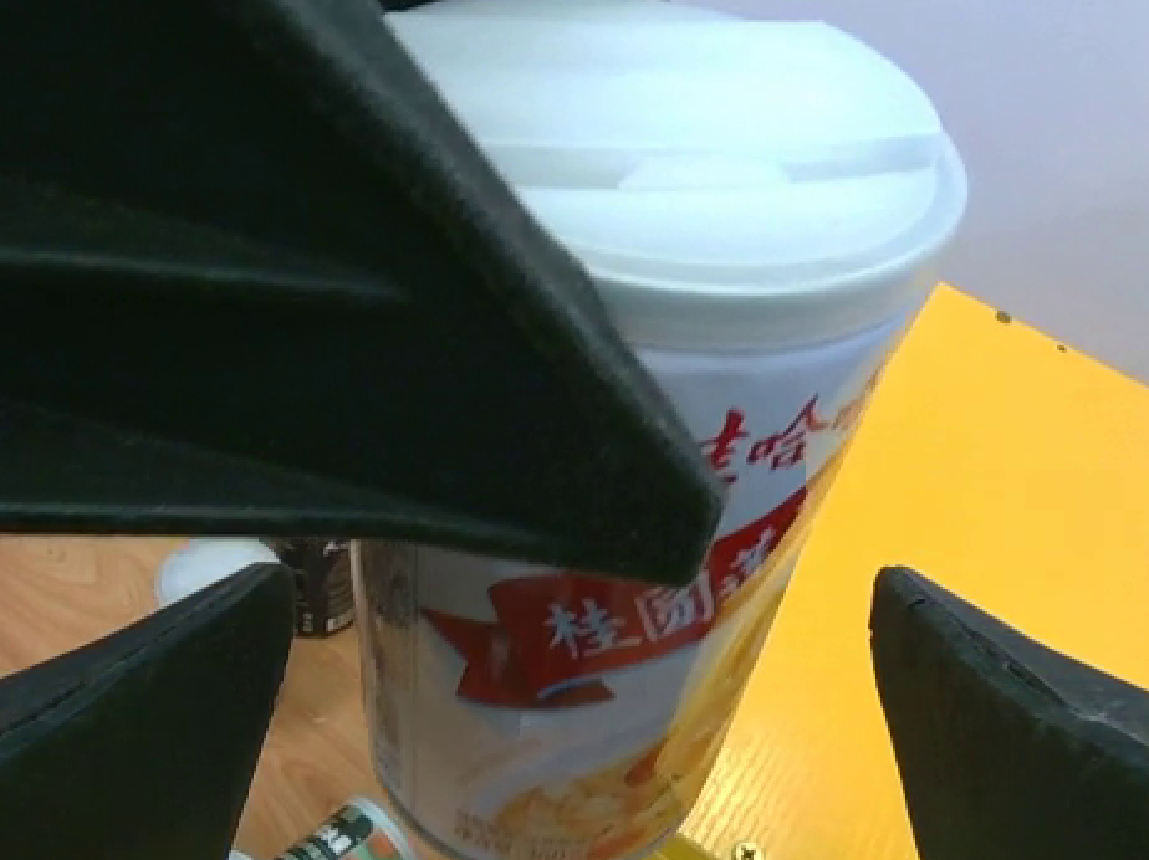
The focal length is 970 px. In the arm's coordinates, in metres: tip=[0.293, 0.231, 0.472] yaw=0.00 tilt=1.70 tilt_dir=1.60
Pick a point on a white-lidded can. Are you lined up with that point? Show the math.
White-lidded can: at (757, 190)
Where the gripper would land if lowered straight down: (577, 590)
Error right in the picture ≈ -0.001 m
Error up in the picture ≈ -0.017 m (as if seen from straight overhead; perspective puts the point's pixel above the landing spot)
Picture right, in the arm's axes = (cos(yaw), sin(yaw)) = (cos(0.00), sin(0.00)) = (1.000, 0.000)
Picture up, in the arm's axes = (-sin(yaw), cos(yaw)) = (0.000, 1.000)
Move = error right × picture right + error up × picture up = -0.001 × (1.000, 0.000) + (-0.017) × (0.000, 1.000) = (-0.001, -0.017) m
New position = tip + move = (0.293, 0.231) + (-0.001, -0.017) = (0.292, 0.214) m
Distance to move = √((-0.001)² + (-0.017)²) = 0.017 m
Lined up (within 0.02 m)? 0.017 < 0.02, so yes
